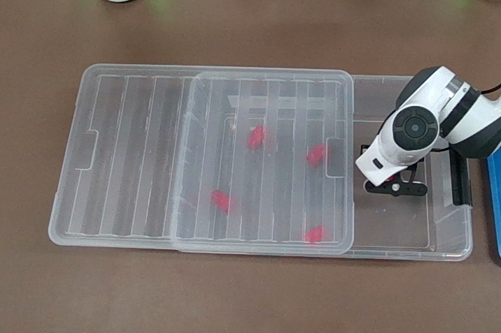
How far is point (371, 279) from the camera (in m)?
1.026
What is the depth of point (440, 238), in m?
1.053
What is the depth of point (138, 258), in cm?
105.4
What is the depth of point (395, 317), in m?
0.997
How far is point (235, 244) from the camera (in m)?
0.869
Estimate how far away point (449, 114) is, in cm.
74.5
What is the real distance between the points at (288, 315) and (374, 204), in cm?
32.2
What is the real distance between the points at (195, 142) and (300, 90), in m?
0.251
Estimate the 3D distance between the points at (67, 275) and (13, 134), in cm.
40.5
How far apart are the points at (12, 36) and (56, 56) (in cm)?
15.3
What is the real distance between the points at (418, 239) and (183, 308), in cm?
55.7
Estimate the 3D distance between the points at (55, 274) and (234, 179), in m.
0.505
